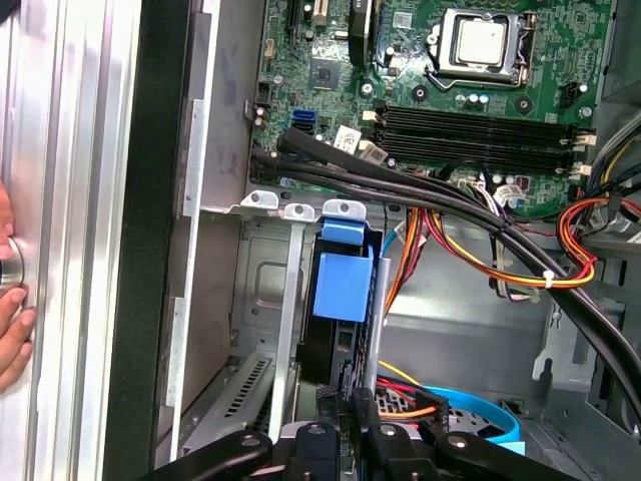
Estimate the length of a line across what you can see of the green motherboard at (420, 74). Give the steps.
Actual span: about 24.8 cm
Edge pixels: (258, 74), (599, 74)
Span in pixels = 599 - 258 = 341 px
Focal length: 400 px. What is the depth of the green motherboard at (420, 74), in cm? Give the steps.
Distance = focal length * actual span / span in pixels = 400 * 24.8 / 341 = 29.1 cm
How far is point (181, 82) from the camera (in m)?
0.14
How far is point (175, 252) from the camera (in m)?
0.15
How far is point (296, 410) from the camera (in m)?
0.17
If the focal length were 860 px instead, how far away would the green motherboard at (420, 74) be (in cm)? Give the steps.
Distance = focal length * actual span / span in pixels = 860 * 24.8 / 341 = 62.5 cm
